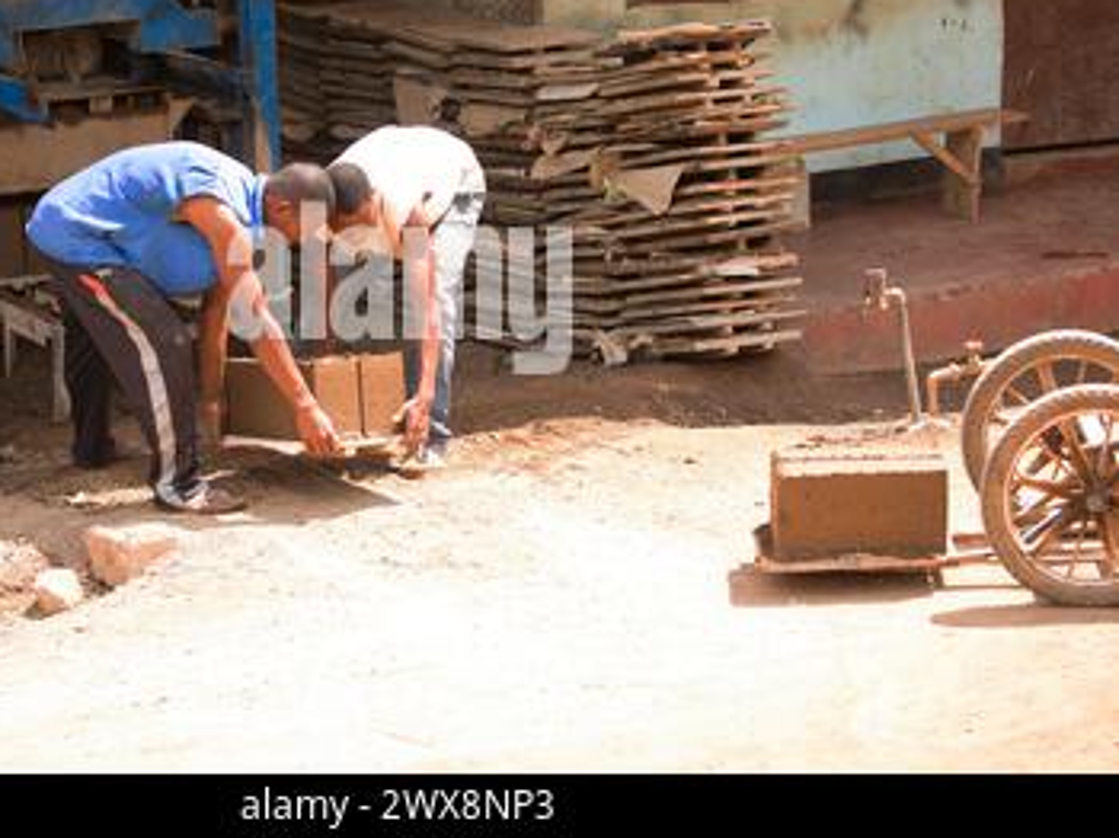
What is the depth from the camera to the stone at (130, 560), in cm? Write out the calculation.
Edges: (82, 552), (179, 546)
True size across the view ≈ 35.2 cm
Size in the image = √((179 − 82)² + (552 − 546)²) = 97 px
Focal length ≈ 3150 px
Distance from the camera = focal length × true size / size in the image = 3150 × 35.2 / 97 = 1143.1 cm
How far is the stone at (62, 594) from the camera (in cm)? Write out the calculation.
Edges: (33, 592), (86, 592)
True size across the view ≈ 18.9 cm
Size in the image = 86 − 33 = 53 px
Distance from the camera = focal length × true size / size in the image = 3150 × 18.9 / 53 = 1123.3 cm
